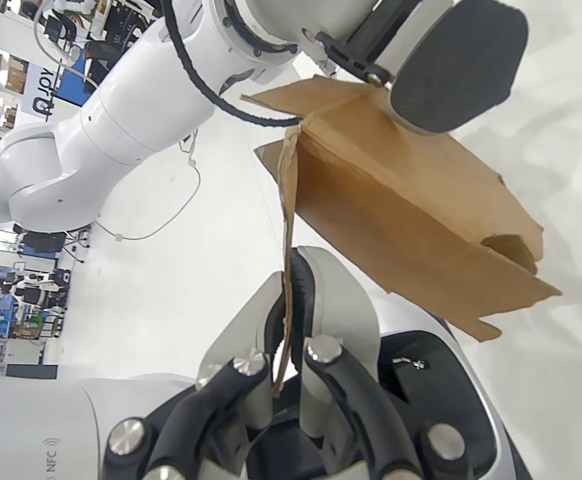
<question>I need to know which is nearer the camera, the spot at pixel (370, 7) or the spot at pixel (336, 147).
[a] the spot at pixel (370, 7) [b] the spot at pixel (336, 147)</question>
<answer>b</answer>
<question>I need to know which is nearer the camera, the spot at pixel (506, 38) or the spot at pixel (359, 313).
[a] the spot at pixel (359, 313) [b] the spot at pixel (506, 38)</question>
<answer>a</answer>
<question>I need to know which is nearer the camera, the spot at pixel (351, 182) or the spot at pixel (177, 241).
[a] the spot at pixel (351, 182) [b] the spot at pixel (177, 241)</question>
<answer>a</answer>
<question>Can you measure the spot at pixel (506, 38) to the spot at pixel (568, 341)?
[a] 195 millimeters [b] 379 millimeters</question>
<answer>a</answer>
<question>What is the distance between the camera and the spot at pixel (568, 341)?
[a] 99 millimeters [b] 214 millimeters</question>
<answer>b</answer>
